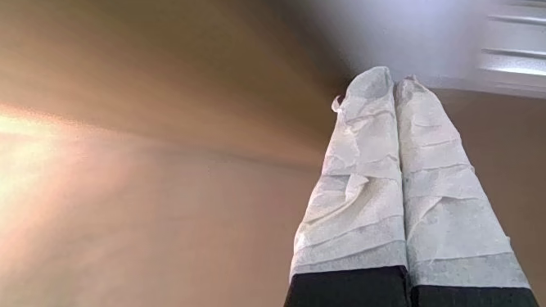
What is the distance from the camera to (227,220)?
2.526 ft

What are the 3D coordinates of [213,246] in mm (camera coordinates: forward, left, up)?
(773, 81, -128)

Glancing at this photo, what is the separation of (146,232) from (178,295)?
102 mm

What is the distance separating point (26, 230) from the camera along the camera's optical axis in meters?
0.862

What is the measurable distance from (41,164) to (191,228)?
10.52 inches

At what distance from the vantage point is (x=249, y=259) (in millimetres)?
756

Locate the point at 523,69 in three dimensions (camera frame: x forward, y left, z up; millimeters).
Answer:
(604, -302, 101)

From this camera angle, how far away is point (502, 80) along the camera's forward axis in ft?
2.096

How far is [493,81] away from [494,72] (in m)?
0.027

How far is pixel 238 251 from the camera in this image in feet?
2.498

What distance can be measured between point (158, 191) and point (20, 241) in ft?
0.771

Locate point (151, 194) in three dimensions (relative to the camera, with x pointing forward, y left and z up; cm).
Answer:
(80.7, 17.4, -5.8)

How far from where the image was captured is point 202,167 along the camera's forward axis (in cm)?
78.8

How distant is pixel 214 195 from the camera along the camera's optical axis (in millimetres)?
779

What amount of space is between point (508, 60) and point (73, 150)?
2.105 ft

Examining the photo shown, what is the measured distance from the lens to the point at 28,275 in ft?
2.800

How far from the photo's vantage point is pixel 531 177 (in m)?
0.652

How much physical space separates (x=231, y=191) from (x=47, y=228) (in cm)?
29.4
